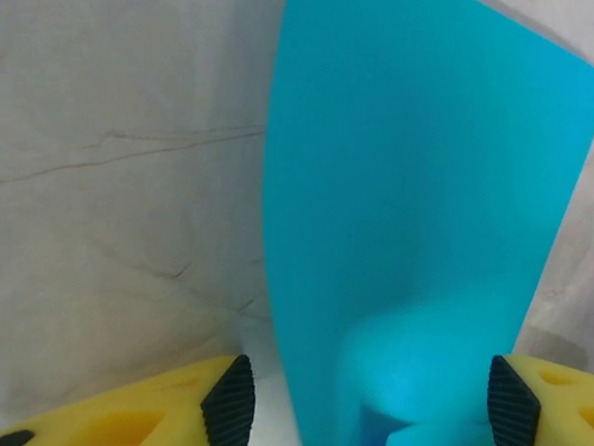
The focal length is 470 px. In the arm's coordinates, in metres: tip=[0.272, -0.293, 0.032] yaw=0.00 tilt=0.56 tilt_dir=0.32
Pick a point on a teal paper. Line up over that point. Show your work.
Teal paper: at (433, 126)
Where the gripper would land: (341, 348)
Error right in the image: about 0.021 m
Error up in the image: about 0.047 m
Image right, in the arm's axes = (cos(yaw), sin(yaw)) = (cos(0.00), sin(0.00)) = (1.000, 0.000)
Image up, in the arm's axes = (-sin(yaw), cos(yaw)) = (0.000, 1.000)
Move = error right * image right + error up * image up = 0.021 * (1.000, 0.000) + 0.047 * (0.000, 1.000) = (0.021, 0.047) m
Target = tip + move = (0.272, -0.293) + (0.021, 0.047) = (0.293, -0.246) m
Length of the move = sqrt(0.021^2 + 0.047^2) = 0.051 m
Lined up already (within 0.02 m)? 0.051 >= 0.02, so no
